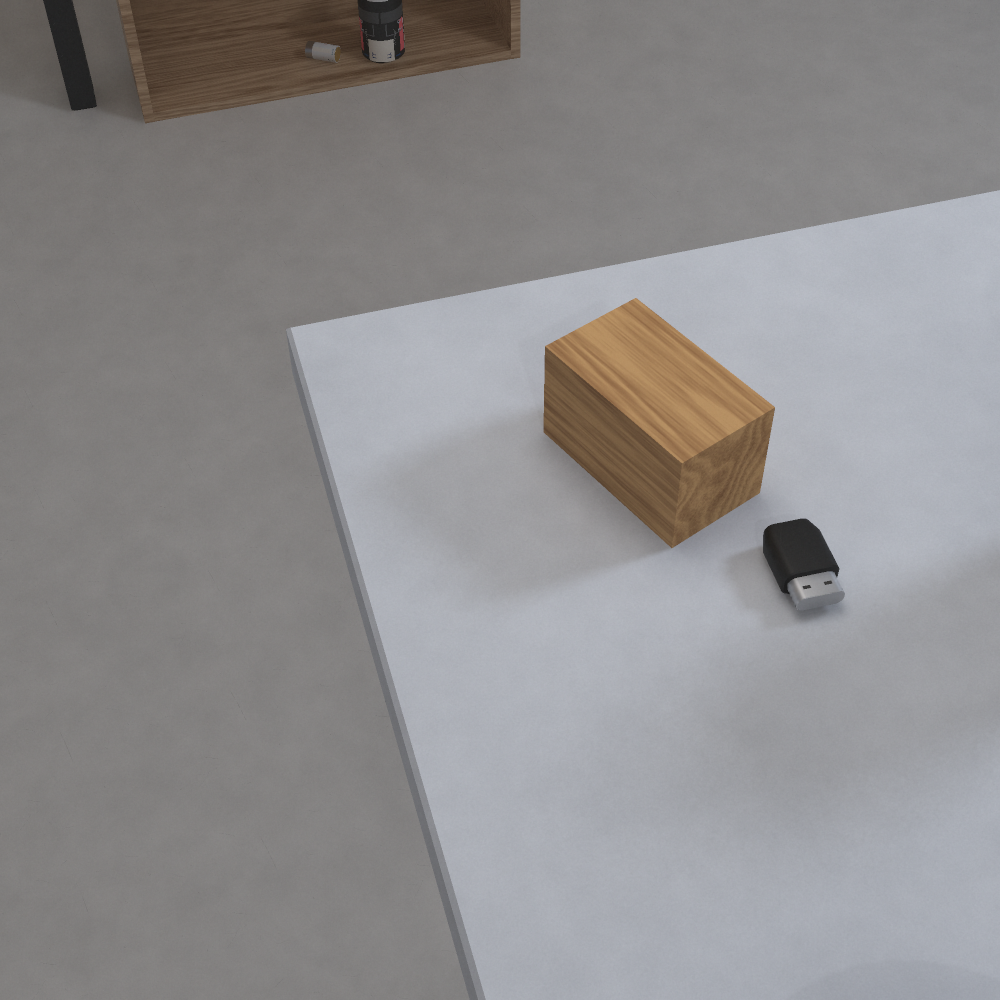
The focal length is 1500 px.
- depth of the spot at (225, 526)
- I'd say 1.735 m.
- distance camera the plug @ (802, 563)
- The depth is 0.529 m.
- Quick check: how far is the block @ (656, 420) from the spot at (824, 963)?
- My estimate is 0.191 m.
- Which lies at a shorter distance from the camera: the spot at (161, 22) or the block @ (656, 420)?
- That's the block @ (656, 420).
